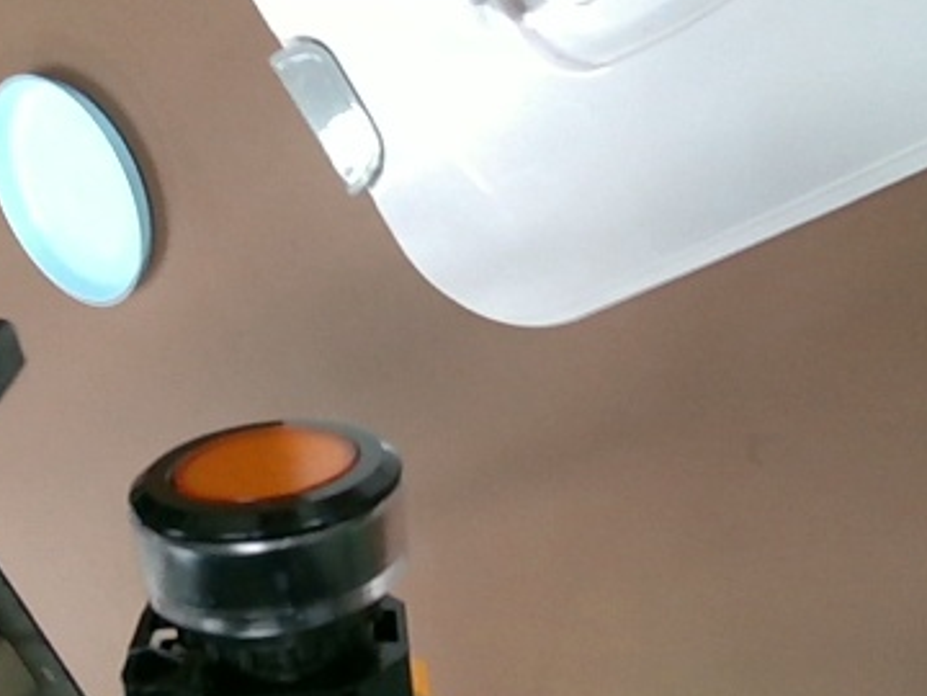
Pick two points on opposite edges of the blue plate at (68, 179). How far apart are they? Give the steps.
Physical size ~ 18.6 cm
Opposite edges: (14, 75), (125, 297)
Apparent size = sqrt((125 - 14)**2 + (297 - 75)**2) = 248 px
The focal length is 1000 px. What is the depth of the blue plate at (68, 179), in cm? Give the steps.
Distance = focal length * physical size / apparent size = 1000 * 18.6 / 248 = 75.0 cm
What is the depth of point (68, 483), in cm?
106.0
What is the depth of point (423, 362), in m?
0.656
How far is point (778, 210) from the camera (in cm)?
32.1
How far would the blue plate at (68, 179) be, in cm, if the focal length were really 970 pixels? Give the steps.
Distance = focal length * physical size / apparent size = 970 * 18.6 / 248 = 72.8 cm
